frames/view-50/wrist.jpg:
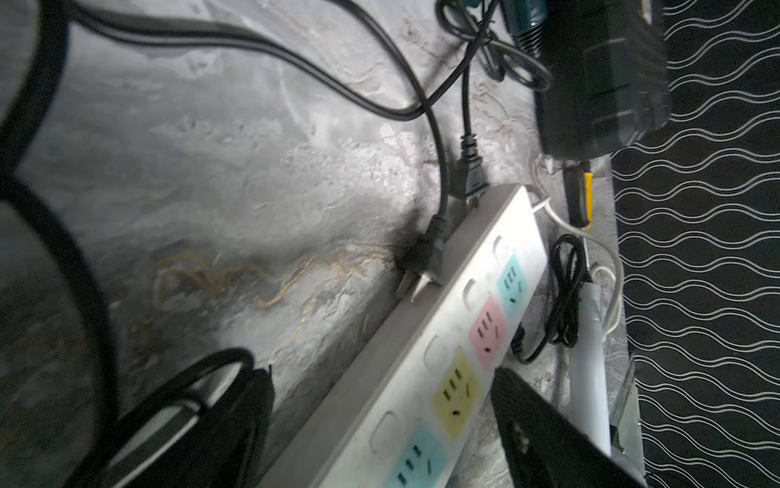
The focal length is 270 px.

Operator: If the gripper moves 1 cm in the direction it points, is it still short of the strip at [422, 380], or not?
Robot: yes
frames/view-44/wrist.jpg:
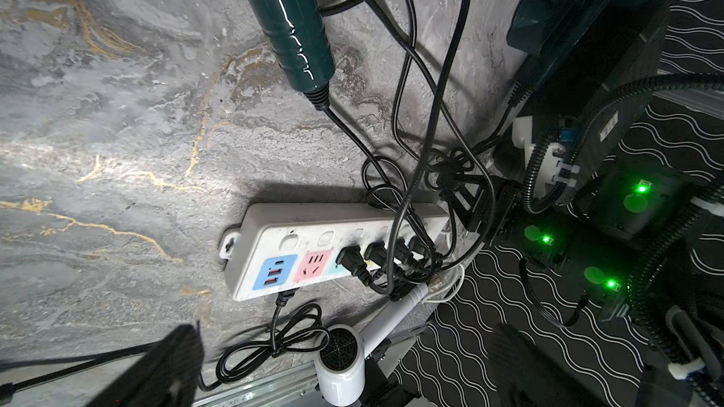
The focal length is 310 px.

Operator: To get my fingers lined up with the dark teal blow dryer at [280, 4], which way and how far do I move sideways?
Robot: Around 3.2 cm left.
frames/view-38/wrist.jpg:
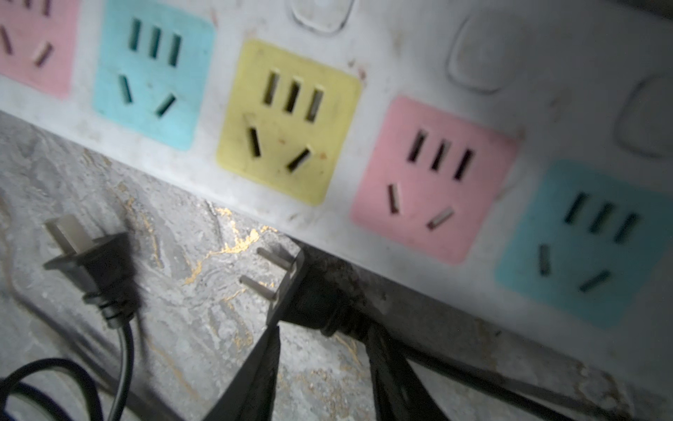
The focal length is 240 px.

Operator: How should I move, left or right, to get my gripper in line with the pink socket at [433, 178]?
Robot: That's right.
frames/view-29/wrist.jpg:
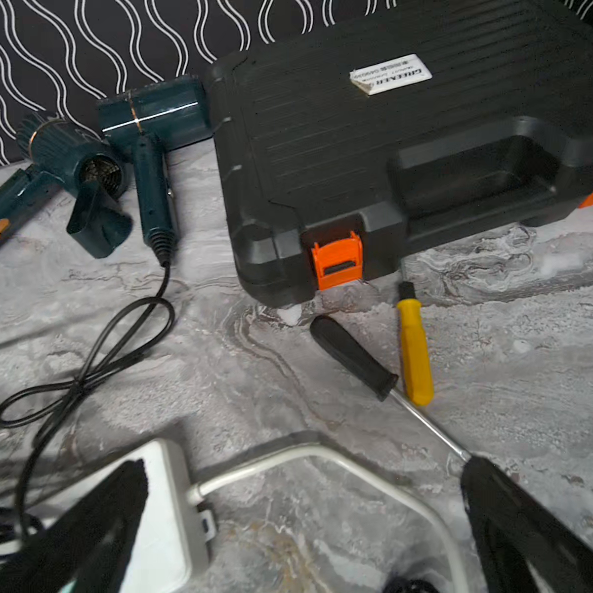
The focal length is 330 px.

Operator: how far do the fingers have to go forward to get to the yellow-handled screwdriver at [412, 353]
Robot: Estimated 13.3 cm.
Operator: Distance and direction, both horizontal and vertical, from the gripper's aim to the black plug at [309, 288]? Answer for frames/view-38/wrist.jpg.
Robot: 0.7 cm left and 2.1 cm up, roughly.
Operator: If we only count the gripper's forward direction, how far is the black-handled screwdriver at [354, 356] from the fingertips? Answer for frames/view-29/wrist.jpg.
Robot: Estimated 13.4 cm.
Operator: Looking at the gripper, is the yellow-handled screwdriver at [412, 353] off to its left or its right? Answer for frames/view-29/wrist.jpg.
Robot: The yellow-handled screwdriver at [412, 353]? right.
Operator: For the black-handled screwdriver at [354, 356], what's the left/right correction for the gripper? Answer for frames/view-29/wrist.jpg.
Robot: Estimate: 3.2 cm right.
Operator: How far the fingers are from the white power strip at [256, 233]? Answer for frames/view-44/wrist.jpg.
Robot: 15.6 cm.
